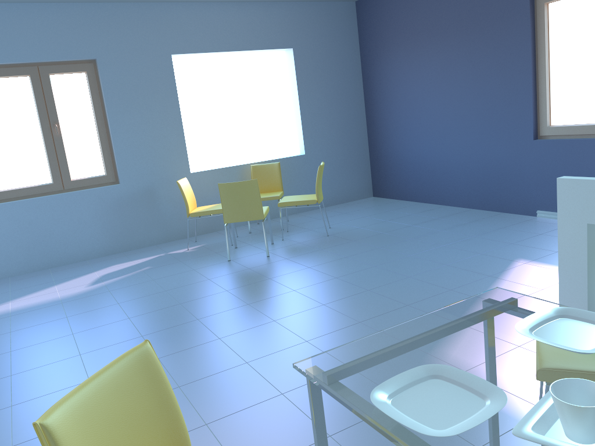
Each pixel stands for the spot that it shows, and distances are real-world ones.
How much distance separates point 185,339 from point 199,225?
2.95m

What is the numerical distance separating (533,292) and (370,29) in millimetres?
4336

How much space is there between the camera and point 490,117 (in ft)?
16.6

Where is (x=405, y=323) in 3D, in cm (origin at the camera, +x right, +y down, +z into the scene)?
(30, 28, 141)

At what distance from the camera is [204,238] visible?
5660 millimetres

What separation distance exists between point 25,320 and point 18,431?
1619mm

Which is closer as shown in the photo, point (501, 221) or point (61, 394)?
point (61, 394)

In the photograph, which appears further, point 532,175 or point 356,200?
point 356,200

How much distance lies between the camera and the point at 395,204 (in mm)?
6240

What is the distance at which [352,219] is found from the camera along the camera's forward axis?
18.6 ft

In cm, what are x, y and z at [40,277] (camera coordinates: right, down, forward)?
(-240, 51, 481)

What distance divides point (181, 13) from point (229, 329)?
3.82 m

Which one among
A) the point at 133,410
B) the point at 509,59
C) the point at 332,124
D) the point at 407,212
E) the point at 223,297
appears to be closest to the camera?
the point at 133,410

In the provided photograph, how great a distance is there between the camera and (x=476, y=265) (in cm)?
365

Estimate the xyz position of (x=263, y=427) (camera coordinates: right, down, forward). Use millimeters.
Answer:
(-134, 807, 2035)

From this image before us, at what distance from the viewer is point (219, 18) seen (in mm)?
5662

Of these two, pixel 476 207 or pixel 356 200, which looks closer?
pixel 476 207

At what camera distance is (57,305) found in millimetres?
3909

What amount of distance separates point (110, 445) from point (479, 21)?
503 centimetres

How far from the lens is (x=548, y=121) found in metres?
4.58

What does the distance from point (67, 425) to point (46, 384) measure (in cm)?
192

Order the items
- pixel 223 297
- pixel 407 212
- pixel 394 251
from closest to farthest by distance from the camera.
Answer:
pixel 223 297 < pixel 394 251 < pixel 407 212

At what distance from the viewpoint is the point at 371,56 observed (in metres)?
6.43
